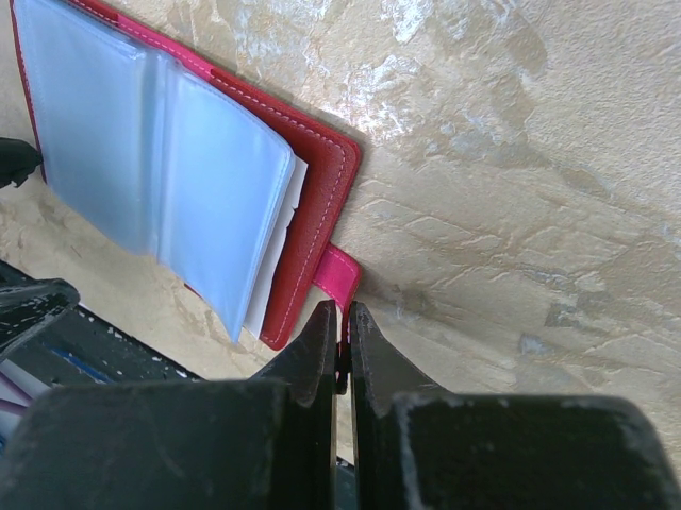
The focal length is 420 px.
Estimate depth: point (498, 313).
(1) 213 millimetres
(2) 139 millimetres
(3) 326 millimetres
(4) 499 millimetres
(2)

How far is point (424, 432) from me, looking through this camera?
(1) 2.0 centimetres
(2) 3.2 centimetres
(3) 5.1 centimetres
(2)

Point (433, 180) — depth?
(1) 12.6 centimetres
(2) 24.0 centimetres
(1)

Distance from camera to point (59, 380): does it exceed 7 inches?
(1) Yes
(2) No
(1)

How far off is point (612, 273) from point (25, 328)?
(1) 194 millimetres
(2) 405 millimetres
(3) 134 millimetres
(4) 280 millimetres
(1)

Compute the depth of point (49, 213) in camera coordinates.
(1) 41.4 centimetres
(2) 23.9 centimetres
(2)

